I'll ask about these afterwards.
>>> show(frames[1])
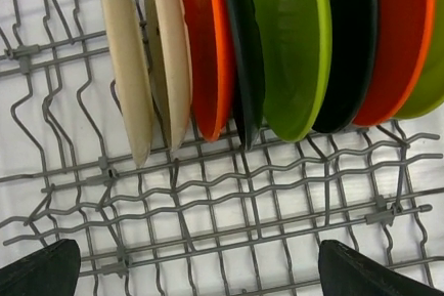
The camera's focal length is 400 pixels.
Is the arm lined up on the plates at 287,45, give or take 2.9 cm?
no
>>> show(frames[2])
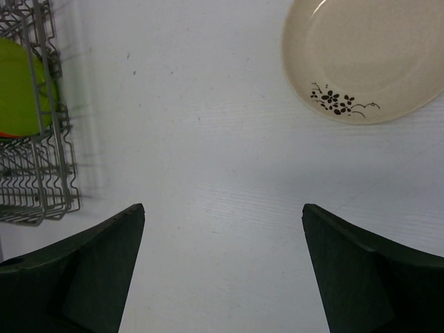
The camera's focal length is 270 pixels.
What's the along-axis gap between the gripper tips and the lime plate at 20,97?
About 29 cm, forward only.
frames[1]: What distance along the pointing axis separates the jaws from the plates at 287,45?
17 cm more.
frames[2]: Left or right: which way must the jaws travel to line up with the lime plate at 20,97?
Left for the lime plate at 20,97.
